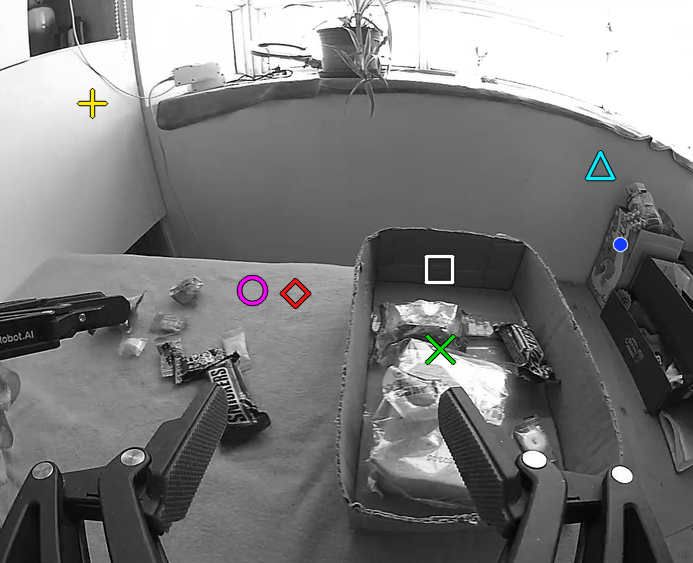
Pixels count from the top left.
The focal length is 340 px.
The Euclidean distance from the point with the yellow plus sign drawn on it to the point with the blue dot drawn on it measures 124.5 centimetres.
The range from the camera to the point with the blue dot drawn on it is 61.7 centimetres.
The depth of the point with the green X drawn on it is 23.2 centimetres.
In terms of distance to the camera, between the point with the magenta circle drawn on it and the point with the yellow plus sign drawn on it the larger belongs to the point with the yellow plus sign drawn on it.
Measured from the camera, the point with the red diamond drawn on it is 35.5 centimetres away.
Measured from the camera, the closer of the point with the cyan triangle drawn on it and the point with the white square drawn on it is the point with the white square drawn on it.
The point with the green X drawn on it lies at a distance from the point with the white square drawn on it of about 13.3 centimetres.
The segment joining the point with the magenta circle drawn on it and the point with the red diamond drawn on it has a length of 4.8 centimetres.
